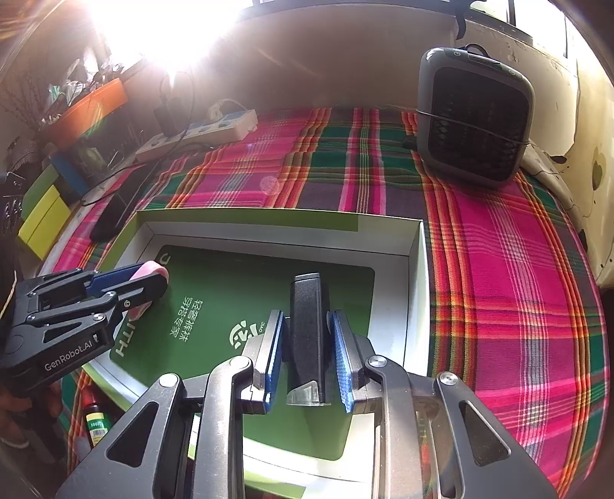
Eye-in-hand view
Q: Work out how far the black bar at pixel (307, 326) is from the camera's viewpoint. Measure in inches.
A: 4.2 inches.
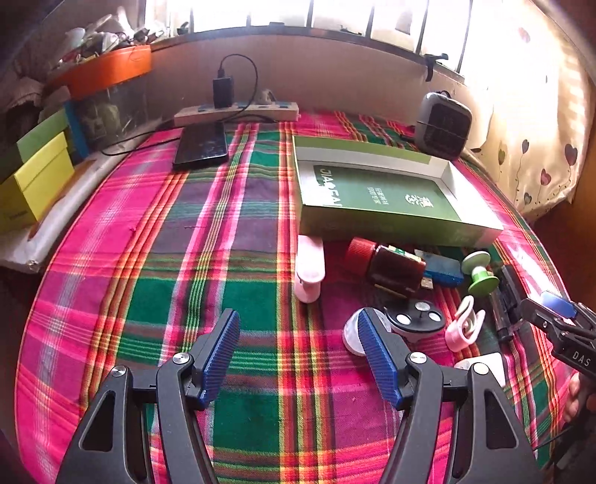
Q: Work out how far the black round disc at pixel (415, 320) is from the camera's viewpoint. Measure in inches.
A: 5.0 inches.
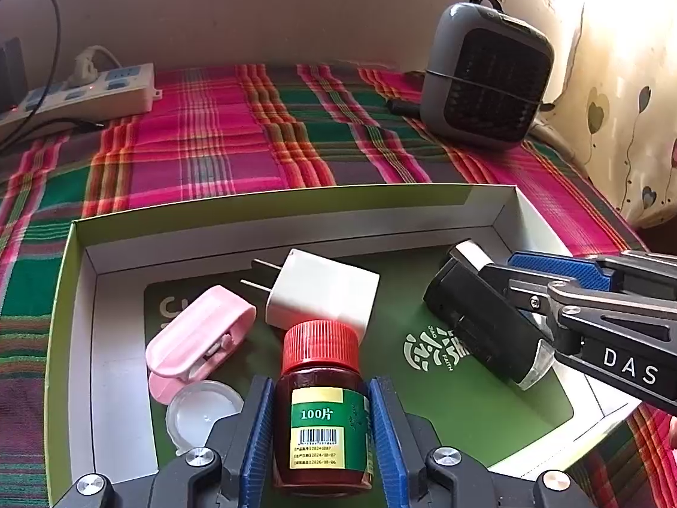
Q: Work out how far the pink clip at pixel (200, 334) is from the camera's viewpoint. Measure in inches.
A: 4.7 inches.
